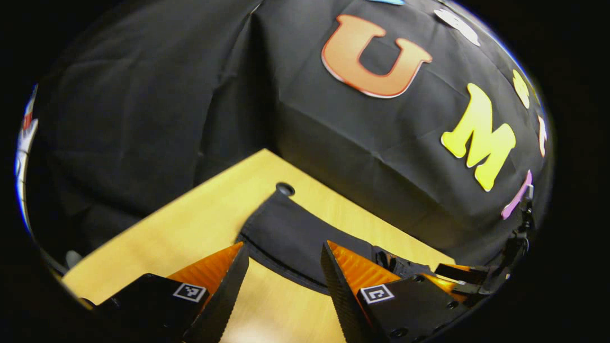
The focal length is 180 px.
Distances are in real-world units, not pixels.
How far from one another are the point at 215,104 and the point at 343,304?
66.4cm

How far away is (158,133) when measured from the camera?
0.436 m

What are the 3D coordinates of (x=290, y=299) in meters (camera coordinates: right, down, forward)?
(-0.017, 0.218, 0.205)

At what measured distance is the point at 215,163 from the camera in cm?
66.8

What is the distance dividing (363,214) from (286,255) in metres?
0.381

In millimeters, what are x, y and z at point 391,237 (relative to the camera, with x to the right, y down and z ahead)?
(314, 261, 550)

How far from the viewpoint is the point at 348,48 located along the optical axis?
0.401m

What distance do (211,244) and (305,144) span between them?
1.379 feet

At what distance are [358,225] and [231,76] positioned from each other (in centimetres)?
67.8

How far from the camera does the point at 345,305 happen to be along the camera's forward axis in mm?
69

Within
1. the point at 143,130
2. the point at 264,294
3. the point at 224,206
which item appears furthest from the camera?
the point at 143,130

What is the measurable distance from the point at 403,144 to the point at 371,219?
1.000 ft

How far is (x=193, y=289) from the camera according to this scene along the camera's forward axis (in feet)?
0.186

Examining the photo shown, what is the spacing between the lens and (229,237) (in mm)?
253

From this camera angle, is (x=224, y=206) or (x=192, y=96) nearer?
(x=224, y=206)

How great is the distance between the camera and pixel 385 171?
51.3 cm

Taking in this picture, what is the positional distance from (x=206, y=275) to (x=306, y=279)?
9.04 inches

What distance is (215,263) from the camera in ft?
0.317

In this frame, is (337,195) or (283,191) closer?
(283,191)

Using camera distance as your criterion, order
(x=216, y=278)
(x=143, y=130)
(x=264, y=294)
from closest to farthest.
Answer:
(x=216, y=278), (x=264, y=294), (x=143, y=130)

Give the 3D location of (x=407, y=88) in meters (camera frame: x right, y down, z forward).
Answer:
(0.302, -0.270, 0.407)

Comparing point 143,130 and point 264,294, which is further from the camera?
point 143,130

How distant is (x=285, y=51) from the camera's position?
0.421 metres
